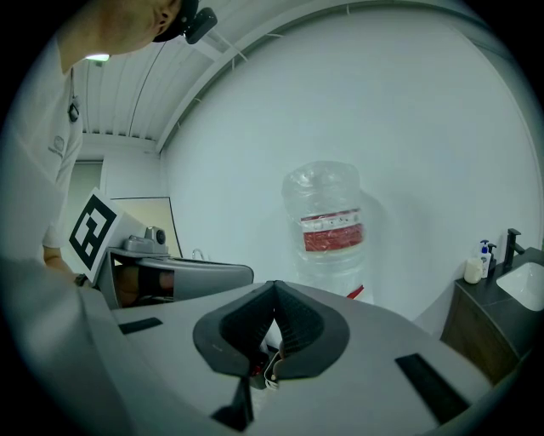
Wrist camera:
In three-dimensional space, how far apart are the spot at (x=372, y=248) and the bottle at (x=326, y=226)?
32.2 centimetres
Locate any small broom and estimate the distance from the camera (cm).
This photo doesn't show any small broom.
If I'm looking through this camera, how far away is the spot at (x=166, y=152)?
175.1 centimetres
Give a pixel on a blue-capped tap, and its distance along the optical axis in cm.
The camera can't see the blue-capped tap from here.
